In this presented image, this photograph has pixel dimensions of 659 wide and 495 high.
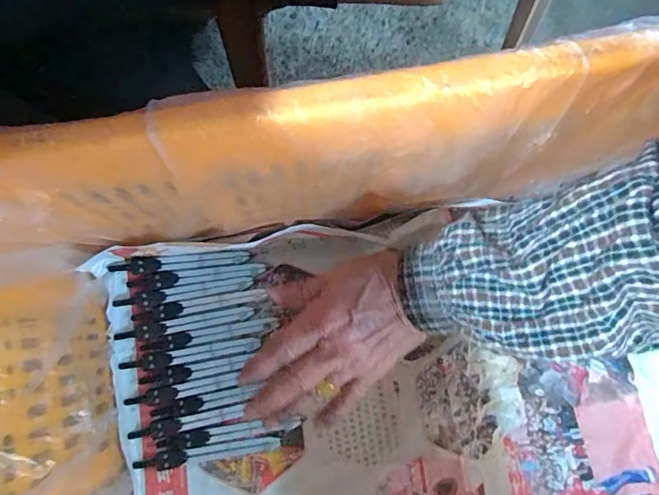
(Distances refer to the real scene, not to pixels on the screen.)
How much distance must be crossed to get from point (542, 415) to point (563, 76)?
0.28 meters

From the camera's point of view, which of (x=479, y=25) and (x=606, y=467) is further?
(x=479, y=25)

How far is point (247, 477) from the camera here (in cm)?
35.5

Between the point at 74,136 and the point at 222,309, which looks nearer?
the point at 74,136

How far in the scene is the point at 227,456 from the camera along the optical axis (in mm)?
356

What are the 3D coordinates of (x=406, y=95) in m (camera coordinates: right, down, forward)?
(0.031, -0.062, 0.188)

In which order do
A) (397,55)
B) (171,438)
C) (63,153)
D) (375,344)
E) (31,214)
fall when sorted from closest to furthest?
(63,153) → (31,214) → (375,344) → (171,438) → (397,55)

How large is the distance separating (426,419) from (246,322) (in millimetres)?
159

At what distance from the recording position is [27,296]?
0.851ft

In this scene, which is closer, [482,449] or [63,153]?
[63,153]

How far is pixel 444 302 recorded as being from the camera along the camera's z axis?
0.912ft

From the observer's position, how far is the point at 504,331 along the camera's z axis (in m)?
0.25

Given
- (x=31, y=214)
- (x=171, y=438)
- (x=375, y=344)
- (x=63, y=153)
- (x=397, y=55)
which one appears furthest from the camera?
(x=397, y=55)

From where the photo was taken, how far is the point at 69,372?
0.29 meters

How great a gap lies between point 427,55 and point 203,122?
2.237 ft

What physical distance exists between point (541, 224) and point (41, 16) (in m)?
0.45

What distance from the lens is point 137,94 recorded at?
477 millimetres

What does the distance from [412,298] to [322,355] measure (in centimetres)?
6.8

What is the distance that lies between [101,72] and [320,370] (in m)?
0.38

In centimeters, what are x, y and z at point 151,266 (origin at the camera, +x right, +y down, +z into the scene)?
(-14.5, 1.6, 36.2)

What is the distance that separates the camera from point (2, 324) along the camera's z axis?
23.6 centimetres

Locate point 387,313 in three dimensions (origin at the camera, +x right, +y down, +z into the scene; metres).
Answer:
(0.036, 0.041, 0.293)

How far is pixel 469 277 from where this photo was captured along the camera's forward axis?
26.4 cm
